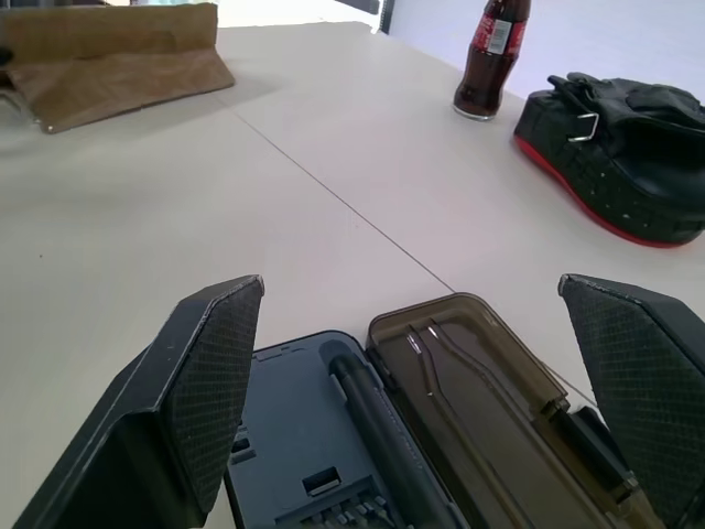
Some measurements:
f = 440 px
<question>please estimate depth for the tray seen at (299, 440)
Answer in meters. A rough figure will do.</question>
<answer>about 0.18 meters</answer>
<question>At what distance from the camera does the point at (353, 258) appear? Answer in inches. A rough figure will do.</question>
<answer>about 11 inches</answer>
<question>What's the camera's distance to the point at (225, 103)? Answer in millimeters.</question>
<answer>about 452 millimeters</answer>
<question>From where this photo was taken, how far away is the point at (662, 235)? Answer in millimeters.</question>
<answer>about 354 millimeters</answer>
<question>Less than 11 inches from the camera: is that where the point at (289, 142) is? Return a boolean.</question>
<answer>false</answer>
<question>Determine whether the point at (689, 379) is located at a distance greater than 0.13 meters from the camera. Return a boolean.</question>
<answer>false</answer>
